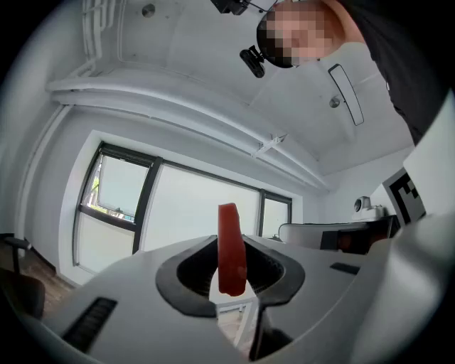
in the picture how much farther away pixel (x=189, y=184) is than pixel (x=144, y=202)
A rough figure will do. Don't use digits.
Fourteen inches.
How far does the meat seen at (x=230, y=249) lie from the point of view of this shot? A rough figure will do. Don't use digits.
Three inches.
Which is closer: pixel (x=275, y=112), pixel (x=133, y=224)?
Pixel (x=133, y=224).
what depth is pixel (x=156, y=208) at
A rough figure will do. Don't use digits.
Forty-five inches.
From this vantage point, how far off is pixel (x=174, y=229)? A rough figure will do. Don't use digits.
Forty-six inches.
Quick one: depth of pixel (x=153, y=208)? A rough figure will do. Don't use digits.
Forty-four inches.
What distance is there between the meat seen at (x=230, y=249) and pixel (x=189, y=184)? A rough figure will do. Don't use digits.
Fifty-five inches.
